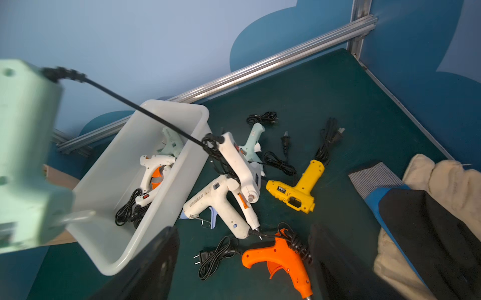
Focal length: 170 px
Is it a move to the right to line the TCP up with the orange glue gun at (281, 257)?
Yes
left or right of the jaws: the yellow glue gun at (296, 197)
Right for the yellow glue gun at (296, 197).
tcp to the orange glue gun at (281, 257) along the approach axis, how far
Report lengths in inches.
Approximately 5.4 inches.
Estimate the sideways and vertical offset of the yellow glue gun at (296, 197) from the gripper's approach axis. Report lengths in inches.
Move the gripper 4.7 inches to the right and 6.9 inches down.
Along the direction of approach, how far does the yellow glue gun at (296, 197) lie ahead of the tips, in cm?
Roughly 21.4 centimeters.
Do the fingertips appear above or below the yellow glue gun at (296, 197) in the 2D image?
In the 2D image, the fingertips are below the yellow glue gun at (296, 197).
